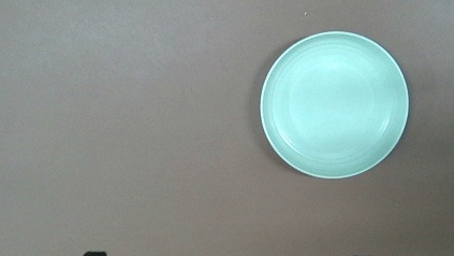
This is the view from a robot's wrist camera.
Input: Is the plate more than 3.8 in wide, edge to edge?
Output: Yes.
Input: What's the distance to the plate from the camera position?
Output: The scene depth at the plate is 21.1 in.
